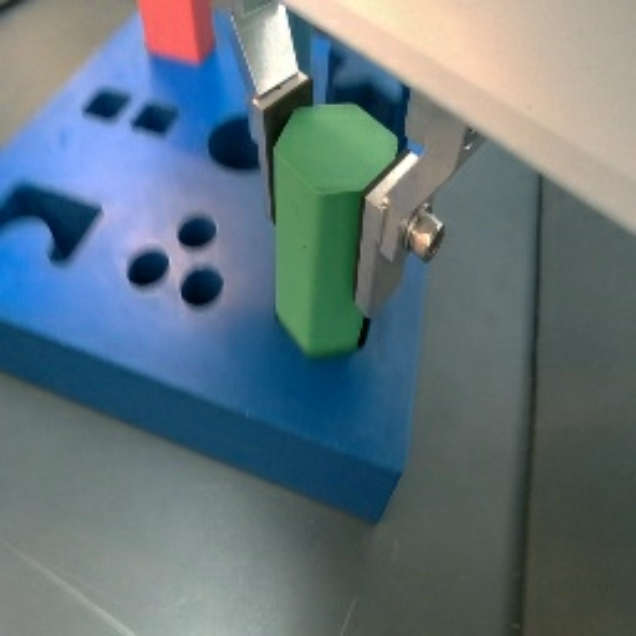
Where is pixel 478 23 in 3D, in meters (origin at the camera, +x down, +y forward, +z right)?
(-0.037, 0.064, 0.028)

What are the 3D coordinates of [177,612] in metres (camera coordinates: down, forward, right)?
(0.091, 0.157, -0.055)

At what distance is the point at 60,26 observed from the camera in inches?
14.66

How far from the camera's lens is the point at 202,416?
15.7cm

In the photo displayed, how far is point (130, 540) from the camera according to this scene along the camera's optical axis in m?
0.169

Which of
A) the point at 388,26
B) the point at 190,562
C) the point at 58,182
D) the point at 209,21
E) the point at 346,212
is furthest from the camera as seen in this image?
the point at 209,21

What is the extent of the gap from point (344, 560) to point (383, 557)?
0.058 ft

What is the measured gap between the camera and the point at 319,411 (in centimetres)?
14.8

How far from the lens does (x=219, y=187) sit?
0.664 ft

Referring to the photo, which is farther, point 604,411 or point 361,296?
point 604,411

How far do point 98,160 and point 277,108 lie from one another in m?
0.130

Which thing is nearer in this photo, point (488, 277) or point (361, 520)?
point (361, 520)

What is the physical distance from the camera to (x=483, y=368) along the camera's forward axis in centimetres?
22.1

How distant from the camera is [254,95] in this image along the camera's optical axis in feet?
0.421

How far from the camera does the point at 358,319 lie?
154 mm

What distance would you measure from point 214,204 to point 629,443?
0.204 m

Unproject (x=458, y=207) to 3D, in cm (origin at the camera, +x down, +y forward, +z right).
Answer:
(-6.1, 28.4, 10.9)

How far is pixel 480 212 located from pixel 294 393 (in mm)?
203

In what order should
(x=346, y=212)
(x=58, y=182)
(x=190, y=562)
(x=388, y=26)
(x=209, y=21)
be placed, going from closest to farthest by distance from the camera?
(x=388, y=26)
(x=346, y=212)
(x=190, y=562)
(x=58, y=182)
(x=209, y=21)

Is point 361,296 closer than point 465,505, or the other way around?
point 361,296

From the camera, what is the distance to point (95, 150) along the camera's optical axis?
0.211m

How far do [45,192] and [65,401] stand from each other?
8.1 cm

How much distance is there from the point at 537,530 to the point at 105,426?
20.6 cm
